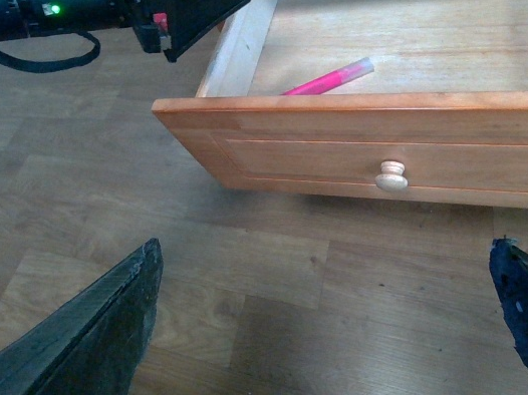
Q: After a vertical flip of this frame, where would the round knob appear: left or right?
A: right
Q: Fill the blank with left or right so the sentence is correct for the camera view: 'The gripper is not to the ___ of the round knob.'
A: right
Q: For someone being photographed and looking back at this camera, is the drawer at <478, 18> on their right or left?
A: left
